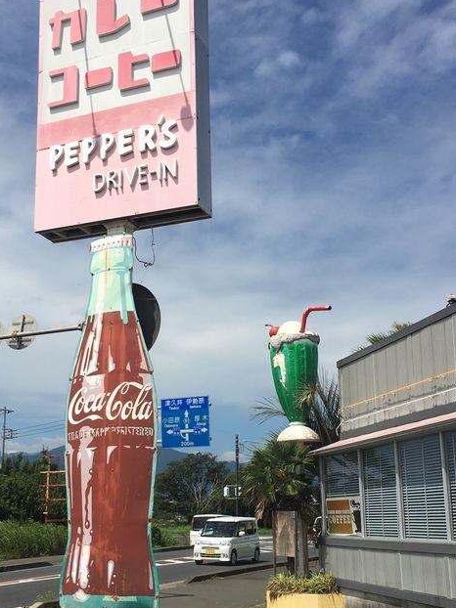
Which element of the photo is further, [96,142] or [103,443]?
[96,142]

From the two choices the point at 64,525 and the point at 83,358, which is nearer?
the point at 83,358

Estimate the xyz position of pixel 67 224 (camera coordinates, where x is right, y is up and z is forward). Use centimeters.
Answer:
(-177, 88, 853)

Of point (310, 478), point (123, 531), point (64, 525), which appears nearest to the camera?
point (123, 531)

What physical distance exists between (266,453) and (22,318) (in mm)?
6621

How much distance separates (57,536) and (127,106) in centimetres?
3130

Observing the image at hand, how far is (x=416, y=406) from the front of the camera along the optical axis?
11963 mm

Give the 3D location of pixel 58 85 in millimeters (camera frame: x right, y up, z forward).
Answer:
(-1971, 2530, 9067)

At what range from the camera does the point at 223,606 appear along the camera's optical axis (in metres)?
18.0

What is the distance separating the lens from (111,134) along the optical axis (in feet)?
28.2

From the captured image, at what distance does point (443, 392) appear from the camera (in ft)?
36.7

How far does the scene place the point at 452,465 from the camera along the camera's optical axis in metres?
10.5

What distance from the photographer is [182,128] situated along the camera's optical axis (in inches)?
327

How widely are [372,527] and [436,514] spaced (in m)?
2.29

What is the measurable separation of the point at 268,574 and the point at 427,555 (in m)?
17.4

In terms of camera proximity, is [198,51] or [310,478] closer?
[198,51]

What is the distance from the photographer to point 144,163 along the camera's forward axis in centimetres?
833

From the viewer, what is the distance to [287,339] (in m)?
15.4

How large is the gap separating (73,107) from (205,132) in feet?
5.35

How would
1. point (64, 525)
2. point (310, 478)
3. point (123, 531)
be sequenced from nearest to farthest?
1. point (123, 531)
2. point (310, 478)
3. point (64, 525)

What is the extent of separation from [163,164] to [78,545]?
3980 millimetres

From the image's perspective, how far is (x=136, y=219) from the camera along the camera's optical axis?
27.3ft

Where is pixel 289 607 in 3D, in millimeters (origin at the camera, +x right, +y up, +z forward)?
(1097, -5431, 13638)
